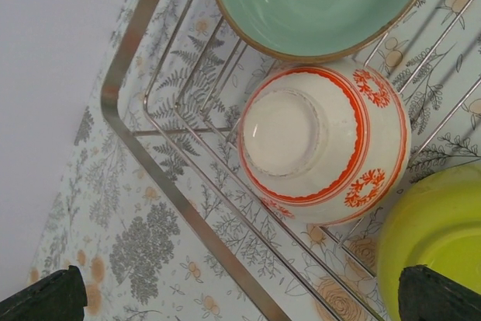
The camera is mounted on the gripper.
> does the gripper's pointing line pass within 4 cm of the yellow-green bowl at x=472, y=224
no
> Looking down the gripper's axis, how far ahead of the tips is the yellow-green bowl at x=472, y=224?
0.047 m in the pointing direction.
